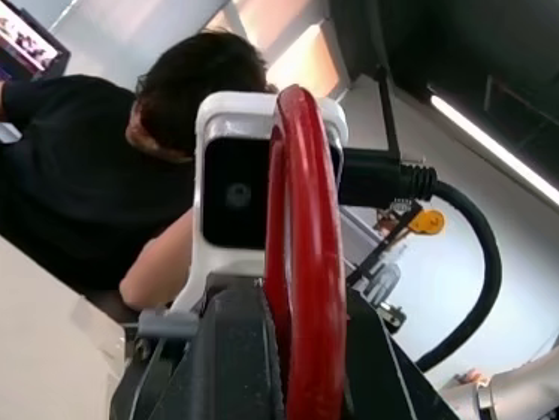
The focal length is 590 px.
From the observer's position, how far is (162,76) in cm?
94.2

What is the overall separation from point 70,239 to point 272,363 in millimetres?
897

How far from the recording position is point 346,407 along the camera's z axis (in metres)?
0.06

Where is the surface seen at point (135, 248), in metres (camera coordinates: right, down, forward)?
(-0.228, 0.062, 0.924)

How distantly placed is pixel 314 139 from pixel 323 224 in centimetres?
1.2

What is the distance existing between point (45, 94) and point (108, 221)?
0.825 ft

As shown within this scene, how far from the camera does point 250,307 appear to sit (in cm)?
7.6

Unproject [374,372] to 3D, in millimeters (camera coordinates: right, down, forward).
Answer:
(11, 18, 66)

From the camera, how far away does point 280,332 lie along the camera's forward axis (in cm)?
7.5

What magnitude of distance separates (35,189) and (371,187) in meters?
0.83

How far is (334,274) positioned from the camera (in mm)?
62

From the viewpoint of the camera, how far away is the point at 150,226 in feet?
3.06

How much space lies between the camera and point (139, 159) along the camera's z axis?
37.70 inches

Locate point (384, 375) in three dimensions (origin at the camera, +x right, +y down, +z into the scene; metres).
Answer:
(0.012, 0.019, 0.066)

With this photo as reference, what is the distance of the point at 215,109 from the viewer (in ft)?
0.58

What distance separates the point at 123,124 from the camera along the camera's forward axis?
0.97 metres
